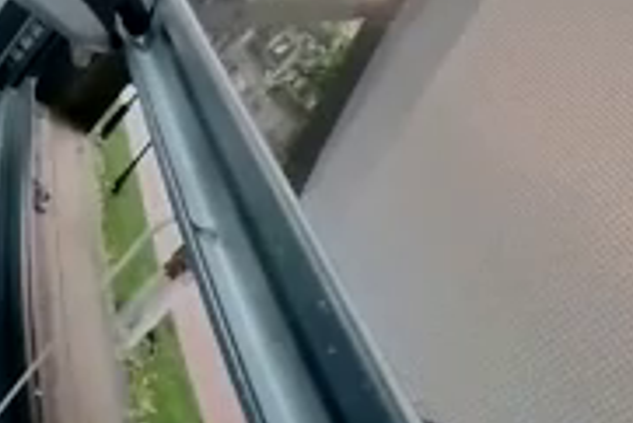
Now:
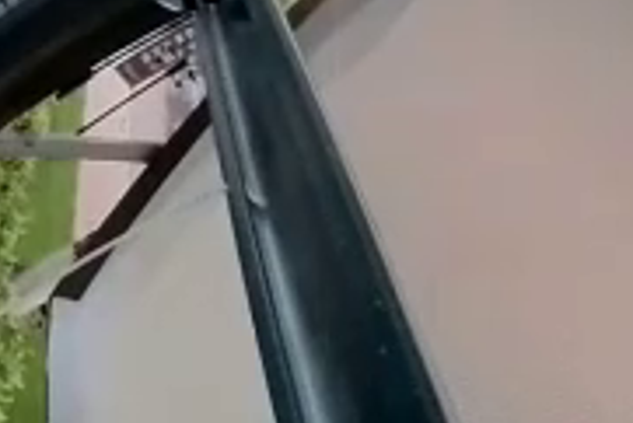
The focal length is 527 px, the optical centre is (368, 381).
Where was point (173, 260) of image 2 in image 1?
[435, 97]
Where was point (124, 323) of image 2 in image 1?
[383, 188]
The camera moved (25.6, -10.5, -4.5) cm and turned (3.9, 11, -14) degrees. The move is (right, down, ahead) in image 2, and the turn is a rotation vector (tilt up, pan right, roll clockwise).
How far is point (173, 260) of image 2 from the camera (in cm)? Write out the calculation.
Match in image 1: (435, 97)
Lens distortion: too large to triangulate
Estimated depth ≈ 57.2 cm
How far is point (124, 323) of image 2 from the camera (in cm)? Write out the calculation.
Match in image 1: (383, 188)
Lens distortion: too large to triangulate
Estimated depth ≈ 61.6 cm
